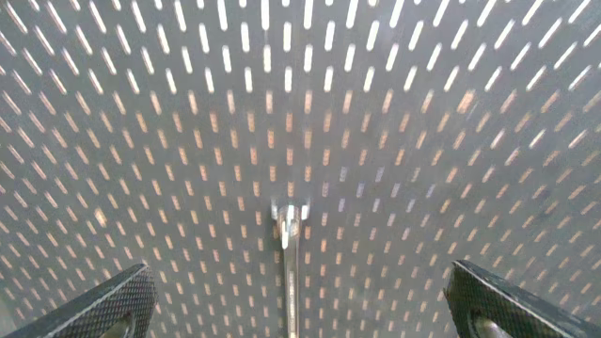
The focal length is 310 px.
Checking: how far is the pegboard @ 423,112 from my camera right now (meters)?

0.200 m.

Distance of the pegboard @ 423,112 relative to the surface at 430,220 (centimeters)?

8.7 cm.

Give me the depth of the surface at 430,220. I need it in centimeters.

23.6 cm.

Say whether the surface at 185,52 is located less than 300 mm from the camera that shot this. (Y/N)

Y.

